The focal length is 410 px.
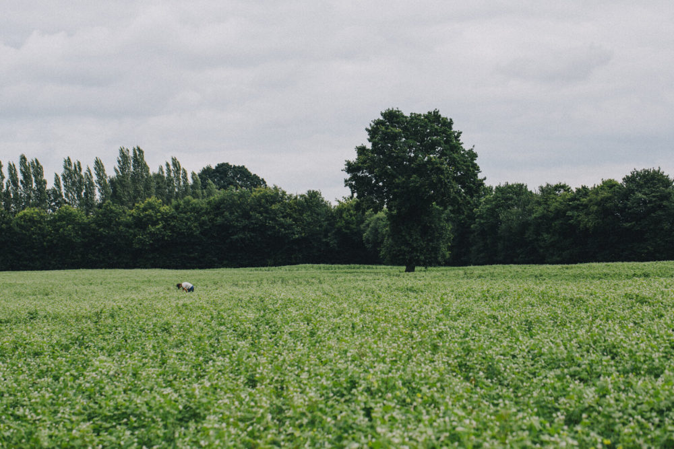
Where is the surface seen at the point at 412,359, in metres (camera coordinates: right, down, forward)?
(1.78, 3.19, 9.67)

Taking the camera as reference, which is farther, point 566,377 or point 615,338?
point 615,338

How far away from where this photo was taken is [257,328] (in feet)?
46.3

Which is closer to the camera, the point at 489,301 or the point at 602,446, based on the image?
the point at 602,446

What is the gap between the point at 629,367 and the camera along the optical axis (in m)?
8.38

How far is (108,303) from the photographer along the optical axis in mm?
20781

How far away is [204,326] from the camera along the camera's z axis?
14.4m

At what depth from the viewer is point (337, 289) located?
82.4ft

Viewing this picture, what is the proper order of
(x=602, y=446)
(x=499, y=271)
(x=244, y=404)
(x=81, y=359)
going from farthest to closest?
(x=499, y=271) → (x=81, y=359) → (x=244, y=404) → (x=602, y=446)

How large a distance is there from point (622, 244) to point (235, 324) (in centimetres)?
6244

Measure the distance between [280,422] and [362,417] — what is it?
1.58 m

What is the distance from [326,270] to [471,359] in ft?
142

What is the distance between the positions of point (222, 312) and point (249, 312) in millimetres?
1379

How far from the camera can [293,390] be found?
26.1 ft

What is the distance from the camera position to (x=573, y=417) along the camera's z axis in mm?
6695

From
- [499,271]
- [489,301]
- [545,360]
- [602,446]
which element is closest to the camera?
[602,446]

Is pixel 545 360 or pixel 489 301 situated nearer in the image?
pixel 545 360

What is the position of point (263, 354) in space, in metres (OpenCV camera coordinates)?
(-1.95, 3.44, 10.80)

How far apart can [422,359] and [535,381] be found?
2409 mm

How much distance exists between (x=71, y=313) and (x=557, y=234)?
68.1 meters

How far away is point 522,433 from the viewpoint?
571cm

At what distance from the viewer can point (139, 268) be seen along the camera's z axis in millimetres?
79812

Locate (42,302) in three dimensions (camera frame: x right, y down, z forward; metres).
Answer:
(-16.90, 4.49, 23.45)
